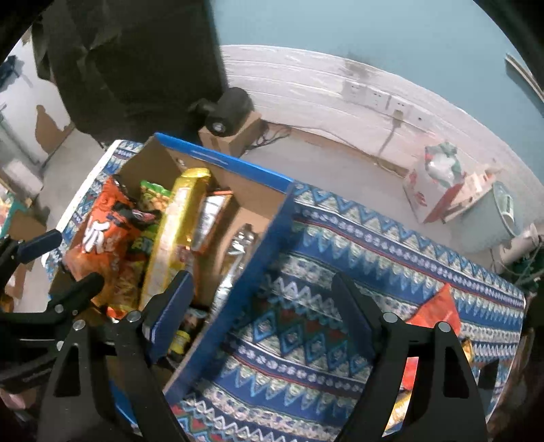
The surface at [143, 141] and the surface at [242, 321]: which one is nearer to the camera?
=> I'd say the surface at [242, 321].
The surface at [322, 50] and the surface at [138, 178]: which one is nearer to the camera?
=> The surface at [138, 178] is closest.
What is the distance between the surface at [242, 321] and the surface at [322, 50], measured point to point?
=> Approximately 772mm.
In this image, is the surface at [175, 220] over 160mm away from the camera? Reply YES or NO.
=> YES
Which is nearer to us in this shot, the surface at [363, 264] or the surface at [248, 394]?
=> It looks like the surface at [248, 394] is nearer.
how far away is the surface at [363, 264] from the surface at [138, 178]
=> Best guess: 353mm.
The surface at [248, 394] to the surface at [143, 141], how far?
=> Straight line: 743mm.
